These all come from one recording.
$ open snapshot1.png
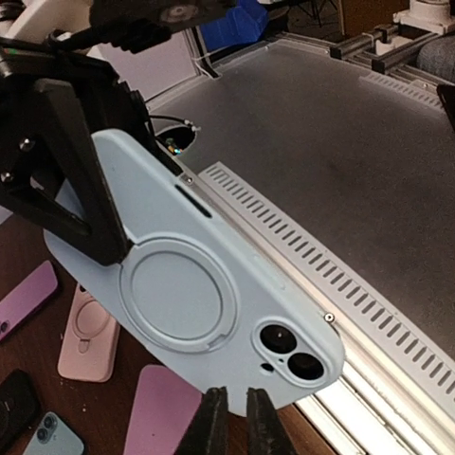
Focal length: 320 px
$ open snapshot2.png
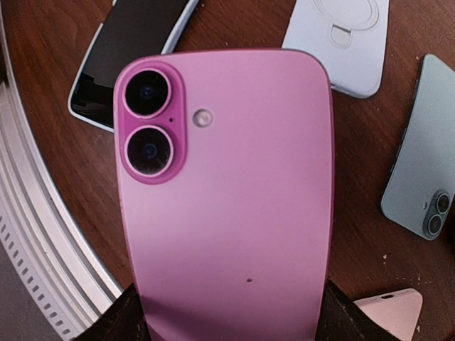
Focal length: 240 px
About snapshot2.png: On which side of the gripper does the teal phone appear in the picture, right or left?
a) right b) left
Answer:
a)
